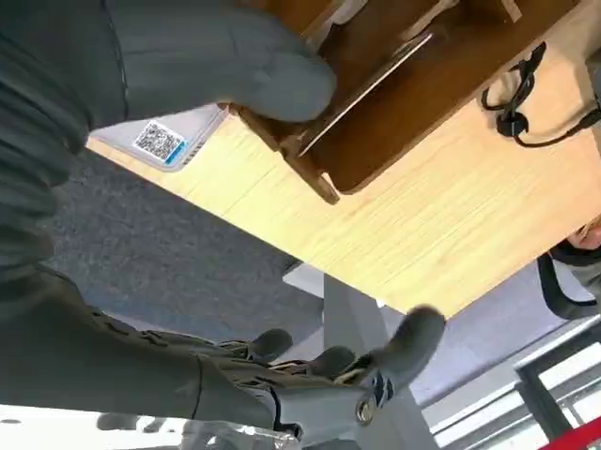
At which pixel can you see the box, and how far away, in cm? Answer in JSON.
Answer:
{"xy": [403, 112], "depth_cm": 17.7}

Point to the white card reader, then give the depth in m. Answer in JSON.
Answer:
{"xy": [162, 140], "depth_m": 0.260}

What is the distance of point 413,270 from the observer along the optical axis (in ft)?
1.568

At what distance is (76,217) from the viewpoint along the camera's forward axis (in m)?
1.289

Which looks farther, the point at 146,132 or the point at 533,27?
the point at 146,132

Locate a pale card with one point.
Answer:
[365,89]

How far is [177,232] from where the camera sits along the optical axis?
1.443m

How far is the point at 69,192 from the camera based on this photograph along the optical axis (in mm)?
1237

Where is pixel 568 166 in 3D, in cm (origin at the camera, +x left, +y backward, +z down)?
(-28.9, -41.4, -6.3)

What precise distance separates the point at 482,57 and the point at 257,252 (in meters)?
1.498

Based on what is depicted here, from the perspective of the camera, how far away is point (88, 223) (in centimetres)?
131.7

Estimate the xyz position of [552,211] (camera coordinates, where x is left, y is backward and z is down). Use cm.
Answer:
(-30.4, -46.5, -1.6)

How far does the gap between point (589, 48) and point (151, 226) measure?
131.2 centimetres

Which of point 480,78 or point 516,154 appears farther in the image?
point 516,154

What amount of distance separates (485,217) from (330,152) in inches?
12.48

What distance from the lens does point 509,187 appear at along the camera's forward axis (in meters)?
0.415

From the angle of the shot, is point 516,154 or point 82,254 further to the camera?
point 82,254

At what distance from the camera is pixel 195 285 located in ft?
5.310

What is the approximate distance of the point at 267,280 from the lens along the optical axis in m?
1.734

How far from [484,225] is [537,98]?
0.519ft
